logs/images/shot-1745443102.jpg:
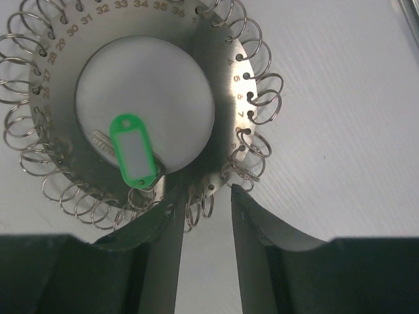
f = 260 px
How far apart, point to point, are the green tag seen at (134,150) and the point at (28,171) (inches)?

Just about 2.9 inches.

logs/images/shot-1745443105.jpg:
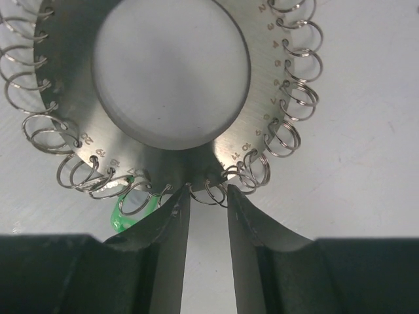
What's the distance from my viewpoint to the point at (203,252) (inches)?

7.0 inches from the camera.

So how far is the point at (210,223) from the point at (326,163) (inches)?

I'd say 3.5 inches.

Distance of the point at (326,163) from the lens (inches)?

I'd say 6.9 inches.

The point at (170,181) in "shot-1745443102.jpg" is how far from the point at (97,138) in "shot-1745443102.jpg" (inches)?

Looks like 2.2 inches.

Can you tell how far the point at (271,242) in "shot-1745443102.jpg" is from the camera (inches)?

The point at (271,242) in "shot-1745443102.jpg" sits about 2.8 inches away.

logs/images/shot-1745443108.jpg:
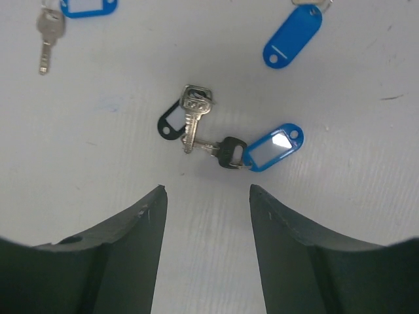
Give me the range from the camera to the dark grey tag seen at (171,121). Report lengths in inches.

That's 8.0 inches.

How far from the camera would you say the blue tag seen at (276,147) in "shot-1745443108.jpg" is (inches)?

Roughly 7.6 inches from the viewpoint.

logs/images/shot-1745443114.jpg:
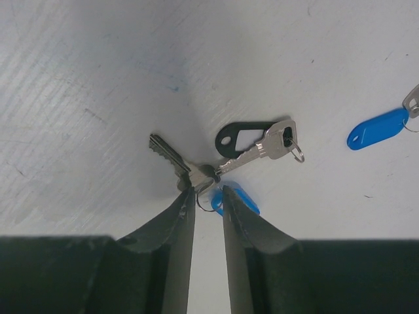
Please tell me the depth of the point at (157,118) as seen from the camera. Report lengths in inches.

I'd say 4.7 inches.

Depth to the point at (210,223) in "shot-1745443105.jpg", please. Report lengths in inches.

That's 6.8 inches.

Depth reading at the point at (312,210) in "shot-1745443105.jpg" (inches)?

Around 7.2 inches.

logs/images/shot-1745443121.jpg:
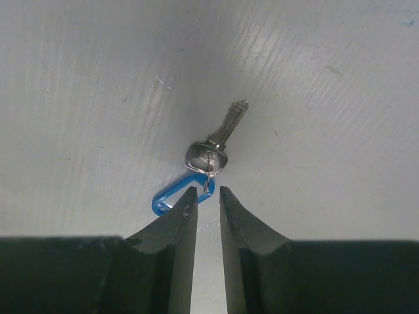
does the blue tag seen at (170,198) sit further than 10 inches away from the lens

No.

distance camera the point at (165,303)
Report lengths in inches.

2.3 inches, roughly.

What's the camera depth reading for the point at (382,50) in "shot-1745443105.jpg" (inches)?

About 6.3 inches.

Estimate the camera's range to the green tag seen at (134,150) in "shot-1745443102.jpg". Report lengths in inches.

6.5 inches, roughly.

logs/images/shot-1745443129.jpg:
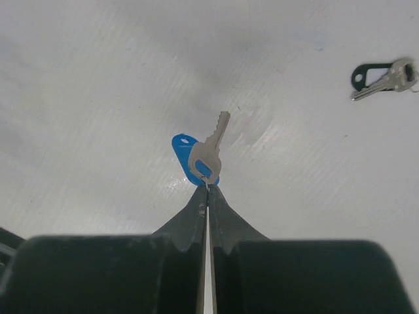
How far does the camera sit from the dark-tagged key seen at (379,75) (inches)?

I'd estimate 8.1 inches.

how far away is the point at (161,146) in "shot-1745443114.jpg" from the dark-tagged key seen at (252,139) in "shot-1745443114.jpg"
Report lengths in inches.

Around 2.0 inches, point to point.

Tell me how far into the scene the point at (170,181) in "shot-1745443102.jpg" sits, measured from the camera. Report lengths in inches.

6.9 inches.

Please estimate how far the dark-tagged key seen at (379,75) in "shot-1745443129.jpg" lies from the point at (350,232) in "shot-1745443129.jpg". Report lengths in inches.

I get 5.9 inches.

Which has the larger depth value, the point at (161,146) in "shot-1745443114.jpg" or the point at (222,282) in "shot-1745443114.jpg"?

Farther: the point at (222,282) in "shot-1745443114.jpg"

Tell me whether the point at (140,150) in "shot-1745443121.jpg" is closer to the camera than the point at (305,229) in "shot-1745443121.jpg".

Yes.

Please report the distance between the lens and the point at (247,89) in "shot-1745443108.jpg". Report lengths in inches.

That's 7.5 inches.

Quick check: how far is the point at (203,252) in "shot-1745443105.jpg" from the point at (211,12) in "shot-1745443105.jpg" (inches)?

It's about 5.9 inches.

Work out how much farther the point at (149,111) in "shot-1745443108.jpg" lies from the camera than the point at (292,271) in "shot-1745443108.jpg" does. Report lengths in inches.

5.2 inches, approximately.

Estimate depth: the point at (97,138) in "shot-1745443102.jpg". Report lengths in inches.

I'd estimate 6.5 inches.

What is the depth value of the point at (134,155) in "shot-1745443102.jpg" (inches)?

Roughly 6.6 inches from the viewpoint.

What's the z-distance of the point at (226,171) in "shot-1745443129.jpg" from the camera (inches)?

Estimated at 9.2 inches.

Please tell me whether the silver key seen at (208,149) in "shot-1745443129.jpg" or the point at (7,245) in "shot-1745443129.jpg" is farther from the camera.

The point at (7,245) in "shot-1745443129.jpg", I'd say.

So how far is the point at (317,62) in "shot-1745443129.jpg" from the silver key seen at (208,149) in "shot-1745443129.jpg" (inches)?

It's about 5.0 inches.

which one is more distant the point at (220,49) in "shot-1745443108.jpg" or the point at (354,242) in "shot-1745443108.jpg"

That would be the point at (220,49) in "shot-1745443108.jpg".

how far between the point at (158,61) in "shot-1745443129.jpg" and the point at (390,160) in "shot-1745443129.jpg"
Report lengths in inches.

About 8.8 inches apart.

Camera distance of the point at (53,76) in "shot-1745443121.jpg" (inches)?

5.0 inches from the camera.

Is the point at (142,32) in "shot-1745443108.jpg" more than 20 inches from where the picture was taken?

No.

